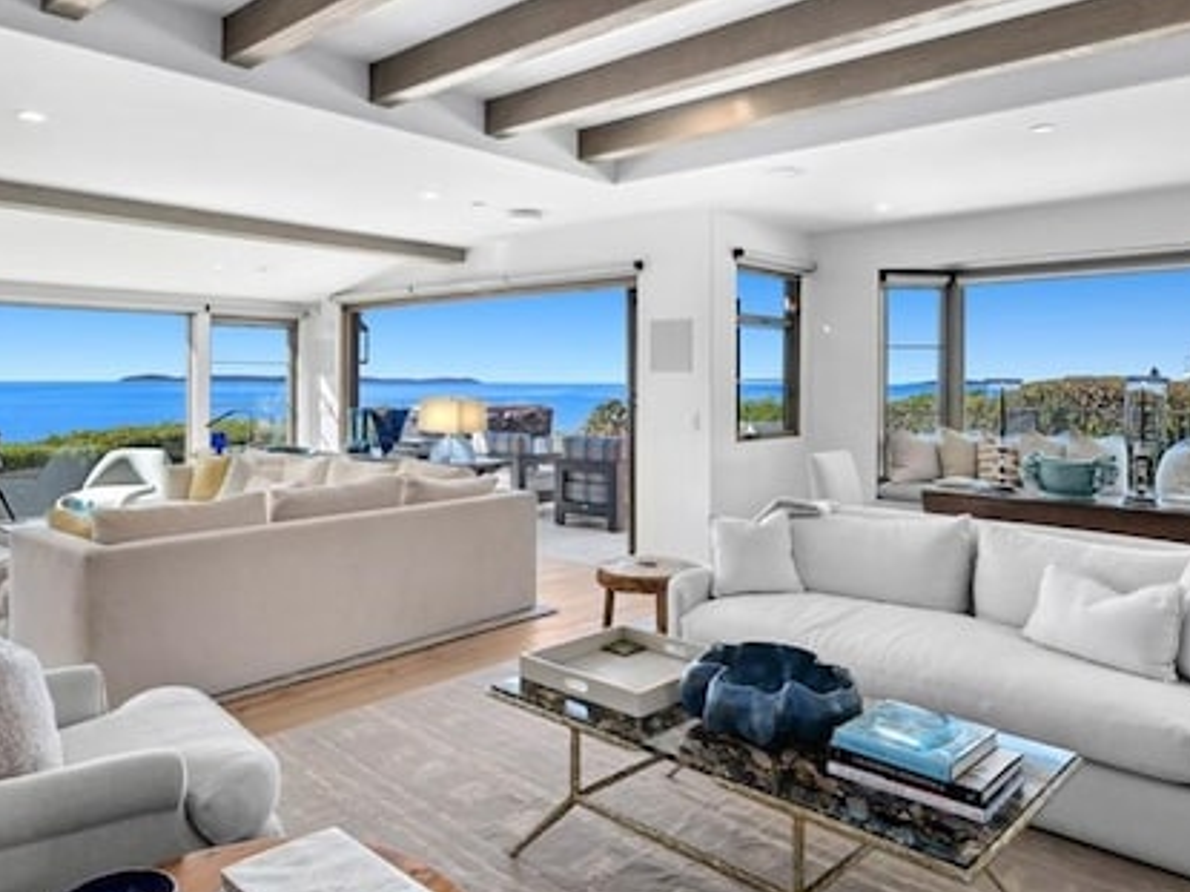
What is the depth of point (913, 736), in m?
1.944
